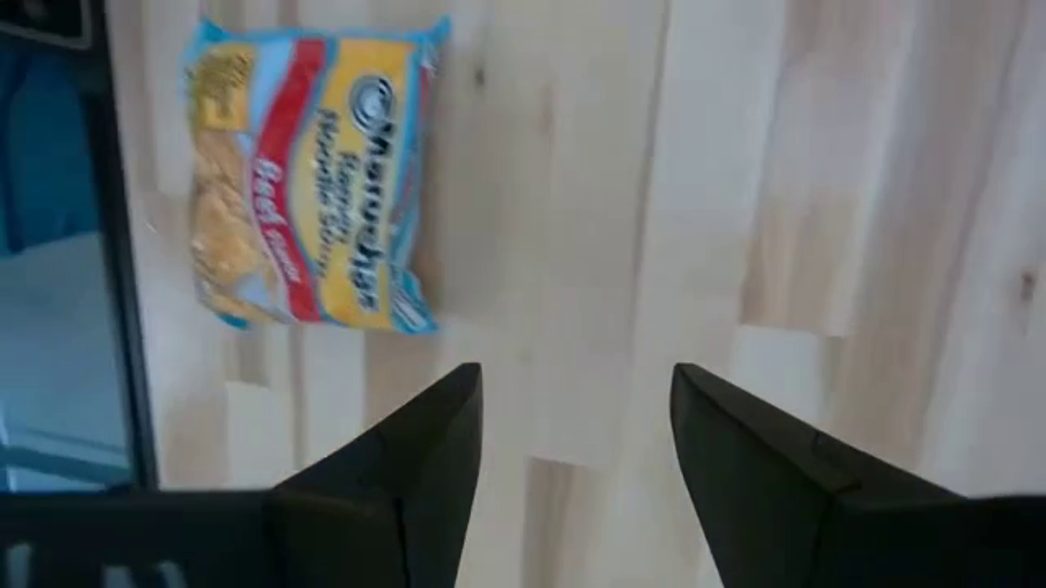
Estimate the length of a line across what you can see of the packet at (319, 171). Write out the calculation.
Physical size ≈ 9.9 cm
Endpoints: (192, 166), (419, 175)
Apparent size = √((419 − 192)² + (175 − 166)²) = 227 px
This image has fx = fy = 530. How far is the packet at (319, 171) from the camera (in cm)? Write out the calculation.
Depth = focal length × physical size ÷ apparent size = 530 × 9.9 ÷ 227 = 23.1 cm
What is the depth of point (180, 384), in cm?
30.5
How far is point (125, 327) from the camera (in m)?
0.305
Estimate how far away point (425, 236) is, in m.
0.250
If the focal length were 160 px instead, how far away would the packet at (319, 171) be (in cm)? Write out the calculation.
Depth = focal length × physical size ÷ apparent size = 160 × 9.9 ÷ 227 = 7.0 cm
